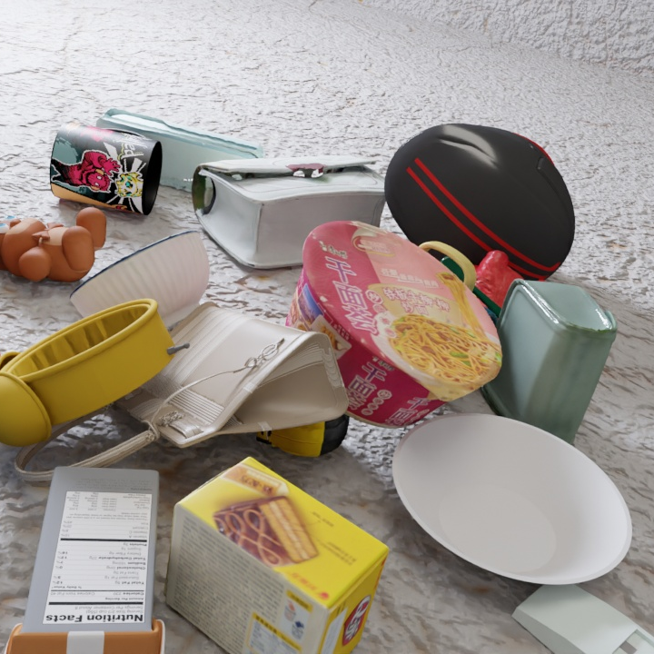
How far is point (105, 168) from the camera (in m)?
0.875
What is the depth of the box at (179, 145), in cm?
99.2
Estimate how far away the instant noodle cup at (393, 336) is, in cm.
65.5
